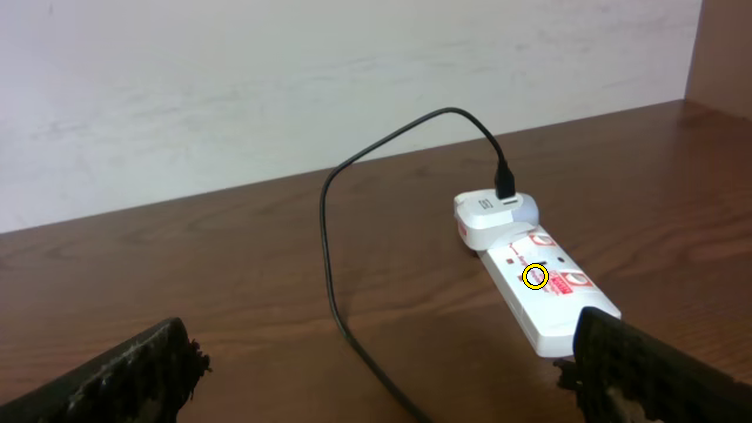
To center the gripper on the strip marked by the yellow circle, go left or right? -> right
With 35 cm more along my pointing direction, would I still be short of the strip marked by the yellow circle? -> No
